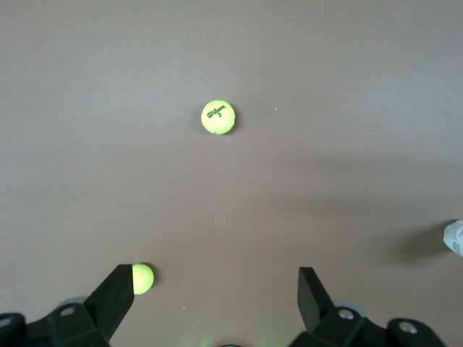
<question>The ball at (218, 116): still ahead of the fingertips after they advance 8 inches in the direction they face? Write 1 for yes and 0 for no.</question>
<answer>1</answer>
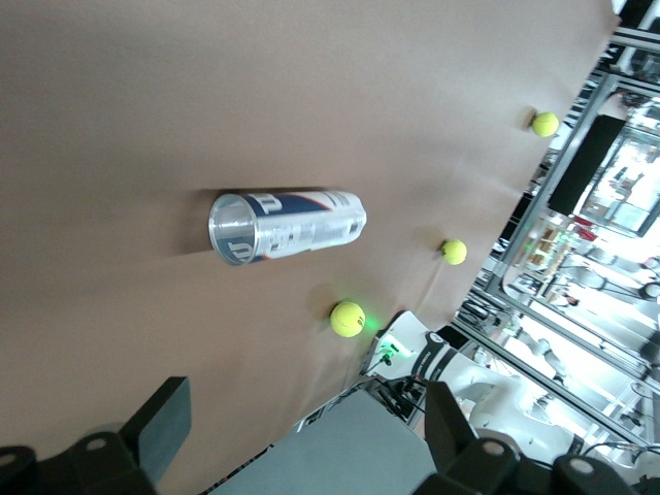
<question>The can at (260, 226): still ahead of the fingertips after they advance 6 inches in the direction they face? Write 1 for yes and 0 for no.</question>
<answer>1</answer>
